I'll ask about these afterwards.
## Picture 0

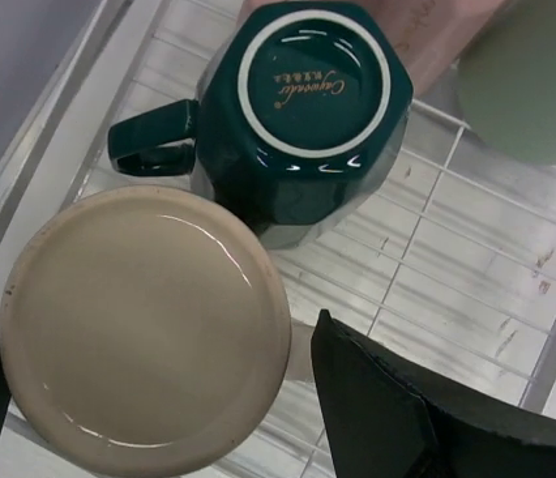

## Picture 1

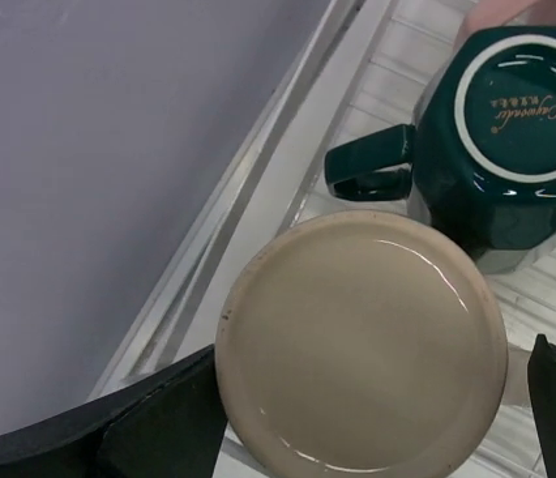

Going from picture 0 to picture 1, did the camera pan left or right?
left
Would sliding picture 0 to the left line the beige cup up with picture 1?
no
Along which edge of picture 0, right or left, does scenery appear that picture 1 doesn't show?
right
